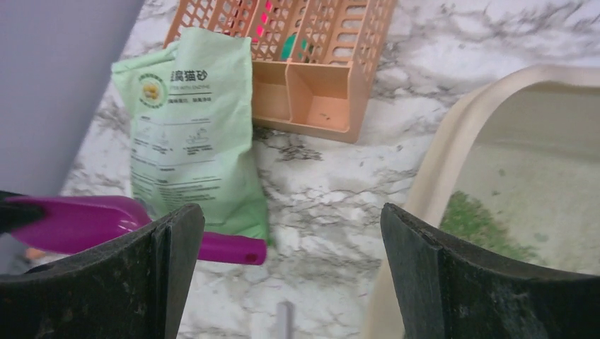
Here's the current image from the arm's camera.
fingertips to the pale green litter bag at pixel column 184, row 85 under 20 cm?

no

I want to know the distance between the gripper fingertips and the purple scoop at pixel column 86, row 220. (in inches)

8.4

